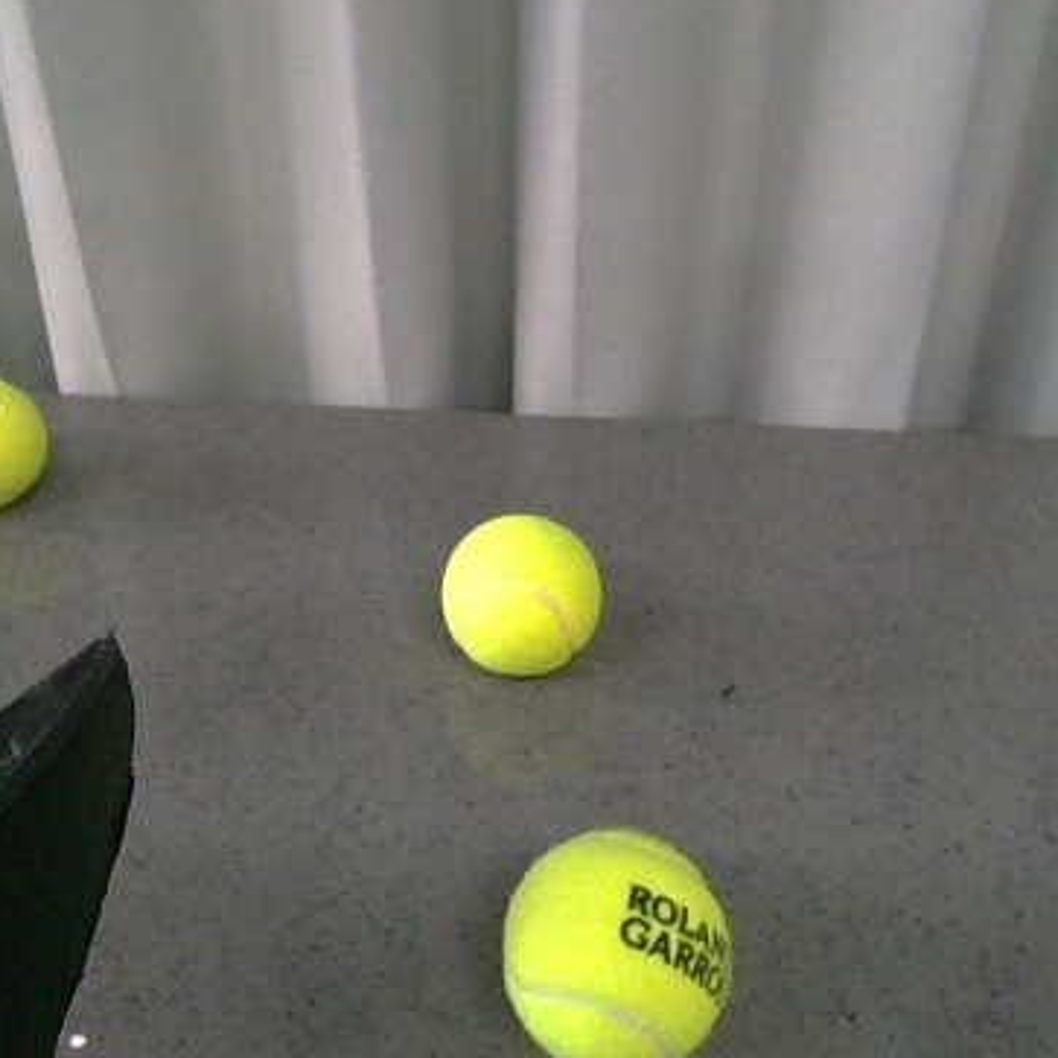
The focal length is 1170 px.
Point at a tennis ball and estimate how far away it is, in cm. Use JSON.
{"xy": [613, 937], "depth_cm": 32.3}
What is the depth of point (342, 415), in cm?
69.2
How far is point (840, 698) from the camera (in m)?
0.49
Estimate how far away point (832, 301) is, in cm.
65.2
